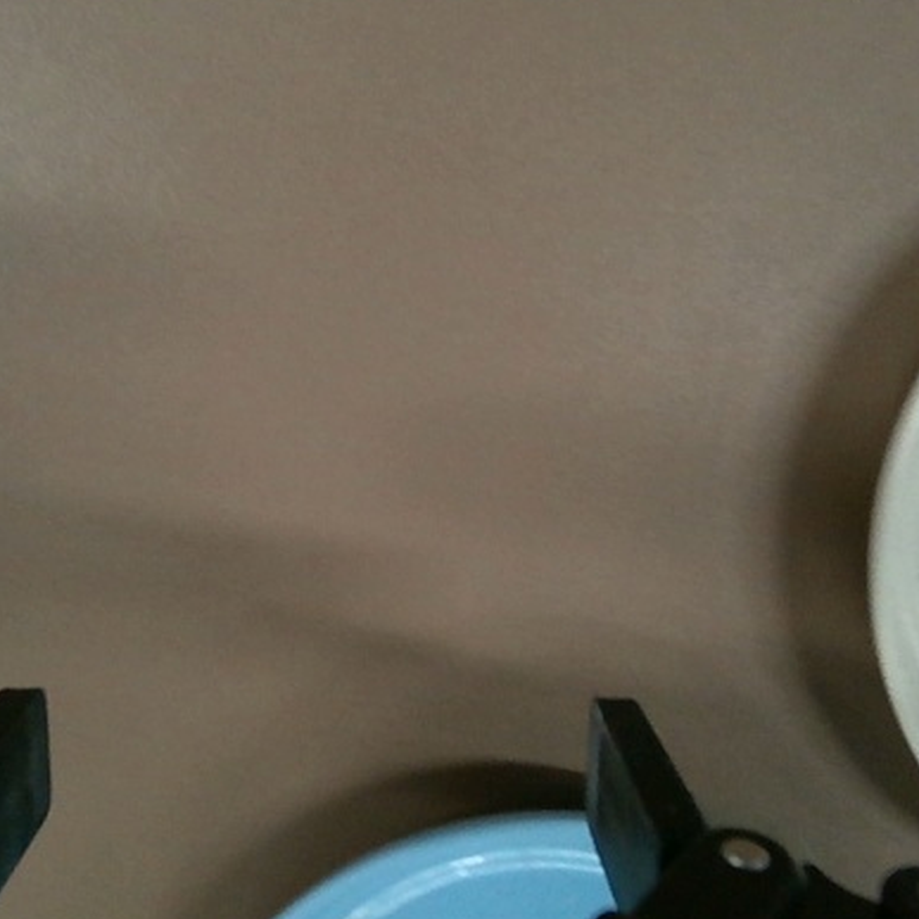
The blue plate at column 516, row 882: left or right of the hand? right
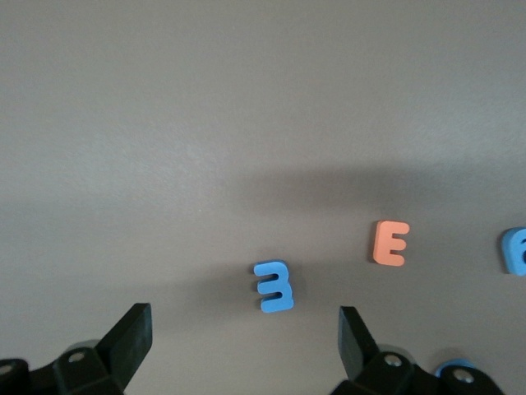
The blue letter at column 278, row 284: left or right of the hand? right
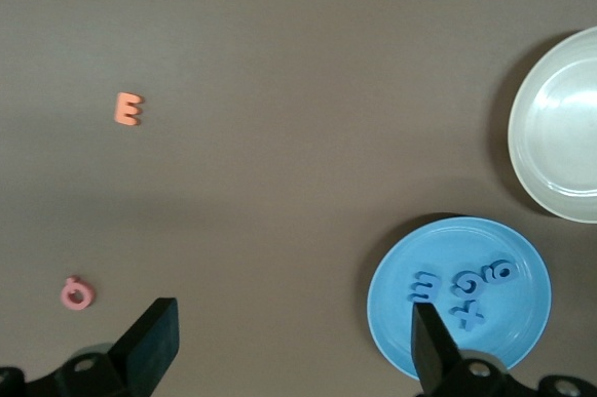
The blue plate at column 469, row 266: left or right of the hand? right
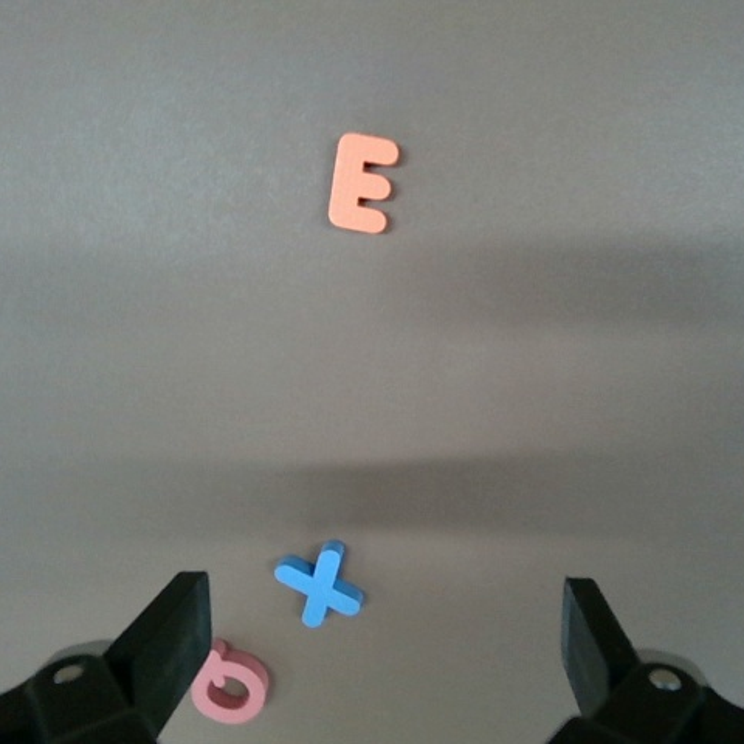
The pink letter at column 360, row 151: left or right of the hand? left
